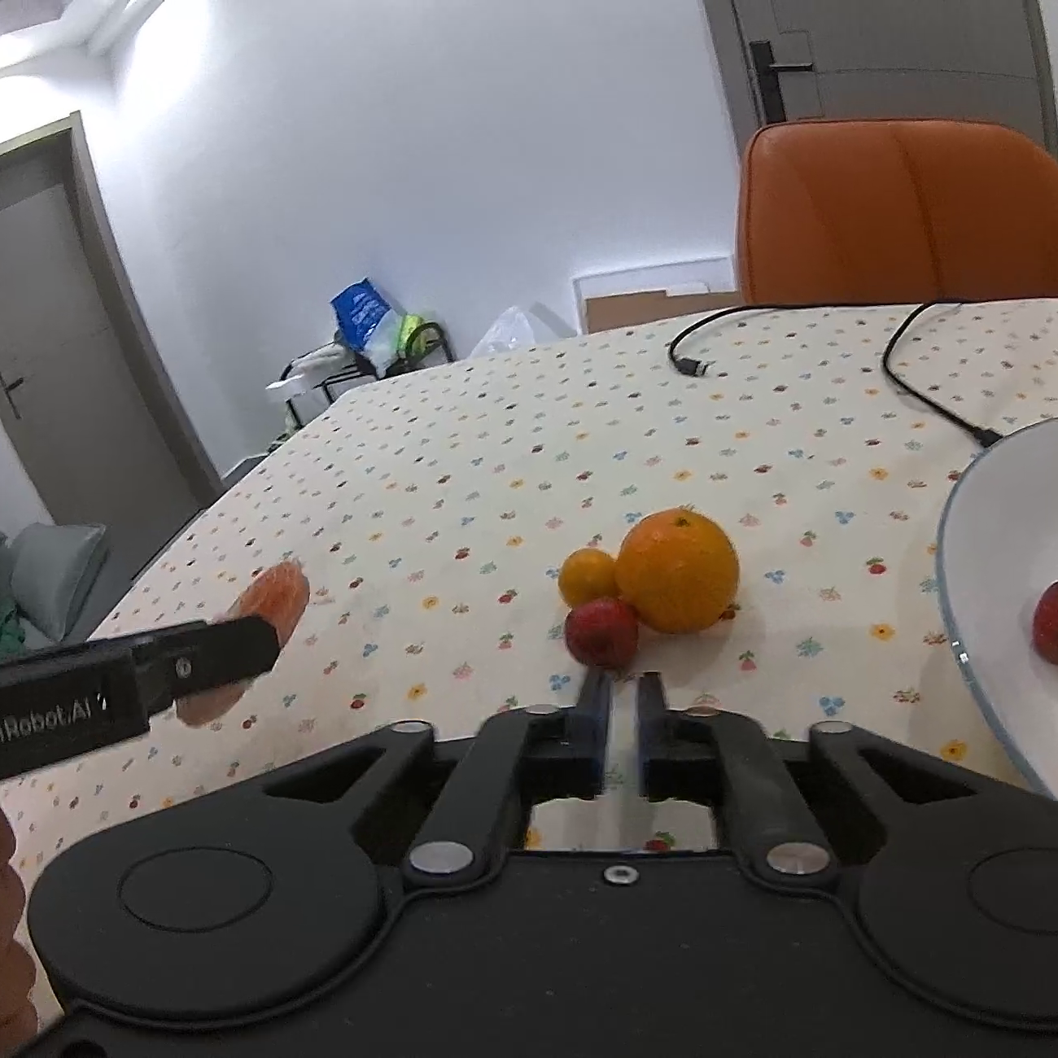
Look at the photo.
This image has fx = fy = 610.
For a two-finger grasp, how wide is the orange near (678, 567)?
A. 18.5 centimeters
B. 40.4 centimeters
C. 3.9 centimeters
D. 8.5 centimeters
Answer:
C
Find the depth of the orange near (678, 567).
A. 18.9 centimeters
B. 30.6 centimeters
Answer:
A
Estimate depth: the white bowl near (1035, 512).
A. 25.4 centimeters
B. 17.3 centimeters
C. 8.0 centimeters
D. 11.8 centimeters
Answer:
B
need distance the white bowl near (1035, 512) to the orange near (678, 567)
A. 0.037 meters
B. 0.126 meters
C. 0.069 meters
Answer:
B
